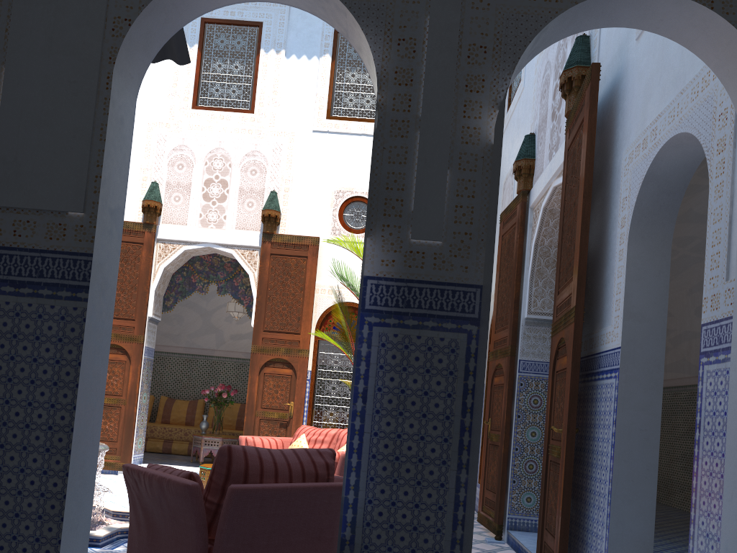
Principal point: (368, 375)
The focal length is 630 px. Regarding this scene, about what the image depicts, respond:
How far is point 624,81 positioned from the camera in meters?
2.83

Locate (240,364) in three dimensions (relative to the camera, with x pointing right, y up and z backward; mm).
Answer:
(-1747, 156, -8620)

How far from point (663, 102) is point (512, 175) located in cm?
315

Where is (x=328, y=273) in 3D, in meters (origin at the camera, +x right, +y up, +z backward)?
(-0.40, 1.03, -6.34)

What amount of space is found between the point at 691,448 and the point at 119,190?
647 cm

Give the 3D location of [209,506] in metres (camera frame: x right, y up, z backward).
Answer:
(-0.58, -0.48, -2.31)

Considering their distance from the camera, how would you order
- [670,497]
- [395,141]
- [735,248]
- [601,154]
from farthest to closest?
[670,497], [601,154], [735,248], [395,141]

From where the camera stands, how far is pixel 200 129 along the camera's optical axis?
21.1ft

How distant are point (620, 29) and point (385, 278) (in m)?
2.19

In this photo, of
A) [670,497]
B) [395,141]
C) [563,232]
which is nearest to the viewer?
[395,141]

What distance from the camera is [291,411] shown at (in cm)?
621

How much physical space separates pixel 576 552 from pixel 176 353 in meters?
6.86

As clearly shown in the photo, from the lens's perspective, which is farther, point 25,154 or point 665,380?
point 665,380

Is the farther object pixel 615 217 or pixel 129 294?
pixel 129 294

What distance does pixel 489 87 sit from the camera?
167 centimetres

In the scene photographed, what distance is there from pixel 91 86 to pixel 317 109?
5.13 meters

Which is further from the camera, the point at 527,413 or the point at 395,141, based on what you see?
the point at 527,413

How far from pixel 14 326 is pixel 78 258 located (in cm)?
24

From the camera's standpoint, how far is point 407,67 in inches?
66.2

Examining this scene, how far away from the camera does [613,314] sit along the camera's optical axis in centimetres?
270

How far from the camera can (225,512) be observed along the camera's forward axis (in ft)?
7.19

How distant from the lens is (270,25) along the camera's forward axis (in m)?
6.49

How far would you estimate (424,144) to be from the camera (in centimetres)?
166
